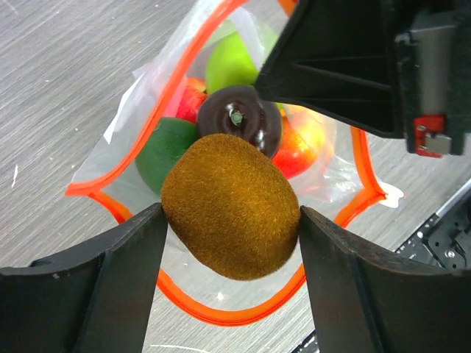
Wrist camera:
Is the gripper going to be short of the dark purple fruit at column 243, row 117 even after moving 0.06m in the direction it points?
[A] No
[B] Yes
[B]
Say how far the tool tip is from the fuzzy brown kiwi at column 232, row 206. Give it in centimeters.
2.6cm
